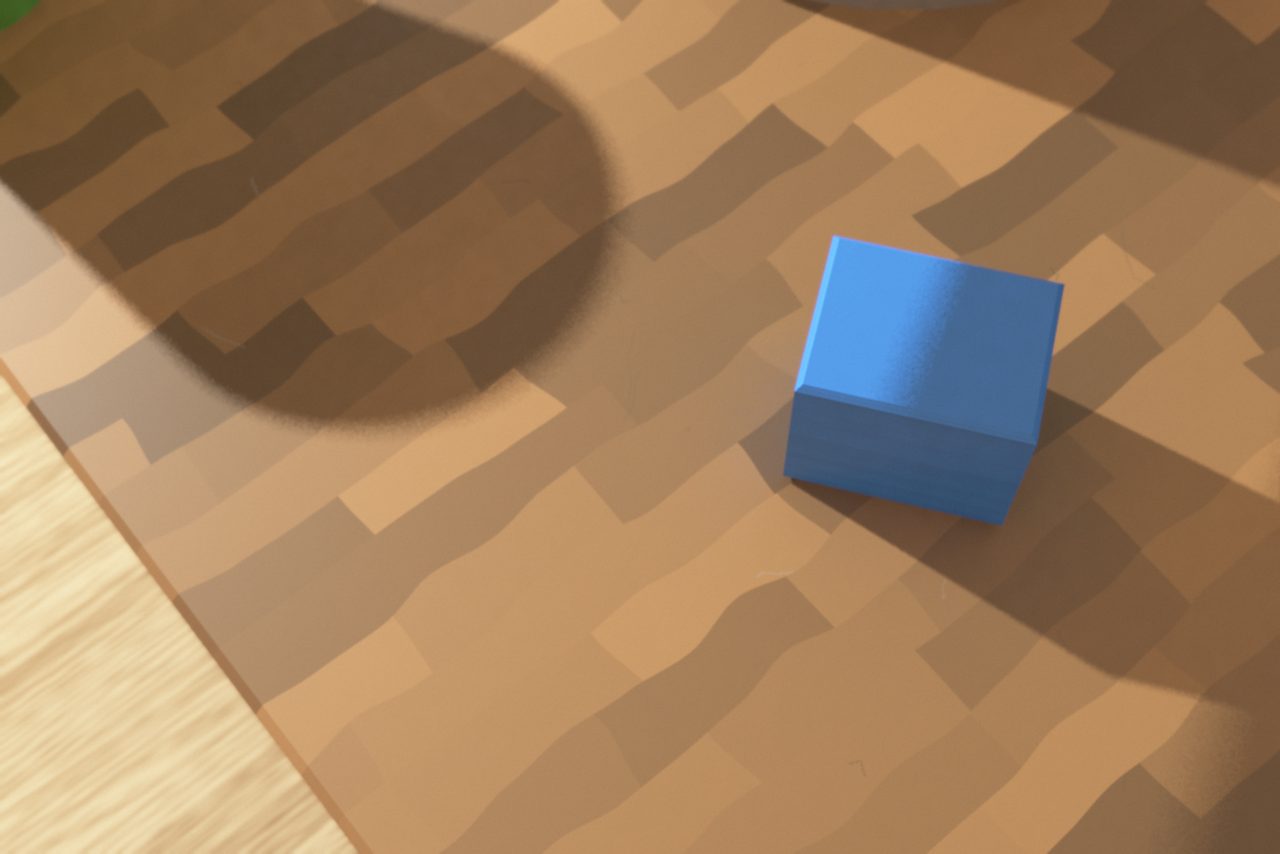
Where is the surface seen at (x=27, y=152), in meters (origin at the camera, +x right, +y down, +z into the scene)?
(-0.136, -0.061, 0.370)

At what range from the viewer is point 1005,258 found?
1.157 feet

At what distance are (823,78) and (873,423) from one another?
0.355 ft

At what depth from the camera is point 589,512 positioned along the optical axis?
0.327 m

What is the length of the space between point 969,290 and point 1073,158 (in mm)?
76

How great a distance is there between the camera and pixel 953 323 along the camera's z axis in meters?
0.303

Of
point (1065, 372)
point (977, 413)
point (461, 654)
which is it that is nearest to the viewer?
point (977, 413)

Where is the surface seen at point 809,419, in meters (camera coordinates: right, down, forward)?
(0.031, -0.001, 0.306)

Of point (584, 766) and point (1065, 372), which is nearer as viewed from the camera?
point (584, 766)

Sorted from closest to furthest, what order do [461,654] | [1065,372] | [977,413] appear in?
[977,413]
[461,654]
[1065,372]

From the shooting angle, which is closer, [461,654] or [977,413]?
[977,413]

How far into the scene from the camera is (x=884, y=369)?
0.979 ft

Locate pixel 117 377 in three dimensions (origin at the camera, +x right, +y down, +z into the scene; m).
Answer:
(-0.108, -0.010, 0.343)

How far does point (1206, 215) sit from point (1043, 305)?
0.246ft

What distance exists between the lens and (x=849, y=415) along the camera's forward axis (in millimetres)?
300

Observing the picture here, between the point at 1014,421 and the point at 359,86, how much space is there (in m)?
0.172

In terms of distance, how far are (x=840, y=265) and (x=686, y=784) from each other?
0.099 metres

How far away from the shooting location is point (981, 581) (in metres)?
0.319

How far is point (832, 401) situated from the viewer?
298mm

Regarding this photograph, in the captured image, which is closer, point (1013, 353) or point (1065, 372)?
point (1013, 353)

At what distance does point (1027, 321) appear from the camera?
302 mm

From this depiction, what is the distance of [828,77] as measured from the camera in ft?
1.233
